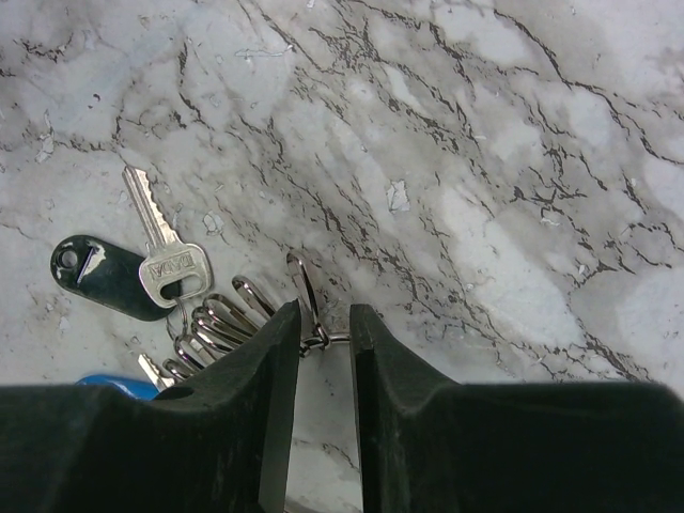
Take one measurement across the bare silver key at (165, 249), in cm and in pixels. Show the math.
Physical size ≈ 5.2 cm
Edge pixels: (129, 167), (186, 297)
Size in the image = √((186 − 129)² + (297 − 167)²) = 142 px
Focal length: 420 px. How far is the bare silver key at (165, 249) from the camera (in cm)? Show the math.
Distance from the camera = focal length × physical size / size in the image = 420 × 5.2 / 142 = 15.4 cm
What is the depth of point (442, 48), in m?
0.144
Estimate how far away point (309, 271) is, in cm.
15.7
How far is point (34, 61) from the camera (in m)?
0.149
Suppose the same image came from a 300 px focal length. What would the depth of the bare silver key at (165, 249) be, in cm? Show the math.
Distance from the camera = focal length × physical size / size in the image = 300 × 5.2 / 142 = 11.0 cm
